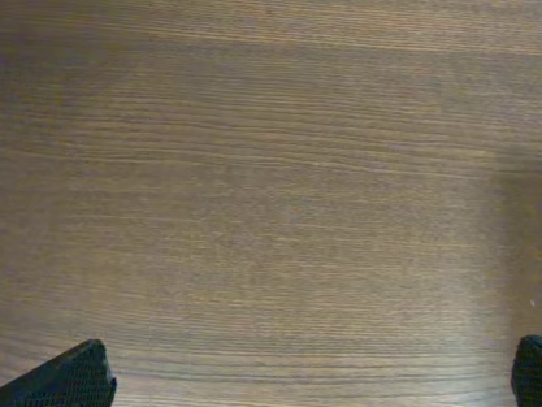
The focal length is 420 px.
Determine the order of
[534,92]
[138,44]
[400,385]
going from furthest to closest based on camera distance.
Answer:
[138,44] > [534,92] > [400,385]

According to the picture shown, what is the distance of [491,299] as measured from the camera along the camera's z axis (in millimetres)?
305

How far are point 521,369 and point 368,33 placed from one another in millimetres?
318

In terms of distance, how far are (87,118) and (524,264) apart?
0.368 m

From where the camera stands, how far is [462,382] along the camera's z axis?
298 millimetres

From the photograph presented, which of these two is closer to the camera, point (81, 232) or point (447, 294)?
point (447, 294)

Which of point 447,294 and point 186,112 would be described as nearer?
point 447,294

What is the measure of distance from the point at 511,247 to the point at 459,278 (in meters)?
0.048

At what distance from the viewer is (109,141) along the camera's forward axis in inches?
14.10

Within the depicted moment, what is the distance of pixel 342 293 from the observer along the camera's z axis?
31.9 cm

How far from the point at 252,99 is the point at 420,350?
9.34 inches

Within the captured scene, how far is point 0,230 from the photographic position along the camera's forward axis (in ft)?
1.171

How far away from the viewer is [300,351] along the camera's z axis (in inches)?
12.42

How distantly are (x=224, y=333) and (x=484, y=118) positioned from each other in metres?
0.267

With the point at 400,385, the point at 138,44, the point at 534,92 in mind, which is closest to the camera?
the point at 400,385

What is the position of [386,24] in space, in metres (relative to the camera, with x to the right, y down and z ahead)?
(0.097, -0.151, 0.347)

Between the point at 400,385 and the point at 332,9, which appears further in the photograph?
the point at 332,9

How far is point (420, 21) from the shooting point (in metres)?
0.344

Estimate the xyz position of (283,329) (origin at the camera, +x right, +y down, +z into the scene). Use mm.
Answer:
(11, 96, 320)

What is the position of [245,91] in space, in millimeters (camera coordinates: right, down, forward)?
(-20, -91, 352)

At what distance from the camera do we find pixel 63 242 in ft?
1.148

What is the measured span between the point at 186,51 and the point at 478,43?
0.244 meters

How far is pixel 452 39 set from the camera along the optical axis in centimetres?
33.9
